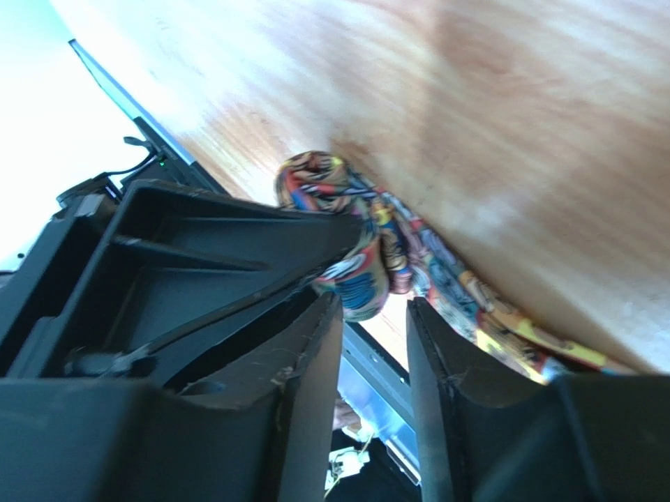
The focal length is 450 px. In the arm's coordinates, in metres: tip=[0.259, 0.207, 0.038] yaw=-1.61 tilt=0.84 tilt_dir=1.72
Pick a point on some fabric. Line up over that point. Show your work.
Fabric: at (402, 260)
Spot straight below the gripper: (422, 259)
Offset right in the picture: about -0.008 m
Offset up in the picture: about -0.009 m
Picture right, in the arm's axes = (cos(yaw), sin(yaw)) = (cos(-1.61), sin(-1.61)) = (-0.039, -0.999)
Picture up, in the arm's axes = (-sin(yaw), cos(yaw)) = (0.999, -0.039)
Move = offset right * picture right + offset up * picture up = -0.008 * (-0.039, -0.999) + (-0.009) * (0.999, -0.039) = (-0.009, 0.008) m
New position = tip + move = (0.259, 0.207) + (-0.009, 0.008) = (0.250, 0.215) m
Length of the move = sqrt((-0.009)^2 + 0.008^2) = 0.012 m
Lined up to begin with (within 0.02 m)? 0.012 < 0.02, so yes
